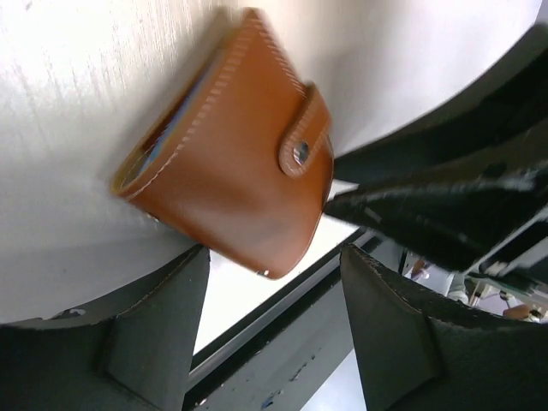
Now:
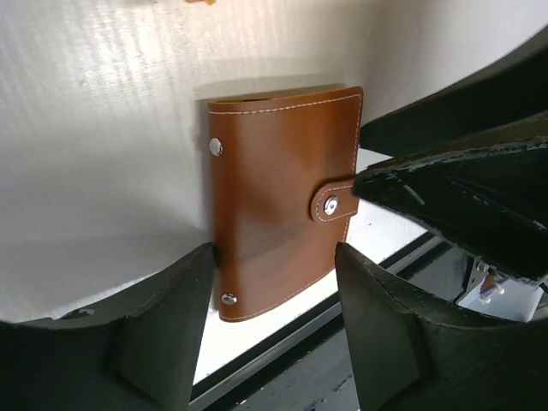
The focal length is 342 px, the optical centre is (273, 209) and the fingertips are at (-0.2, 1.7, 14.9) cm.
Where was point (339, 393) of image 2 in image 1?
[295, 383]
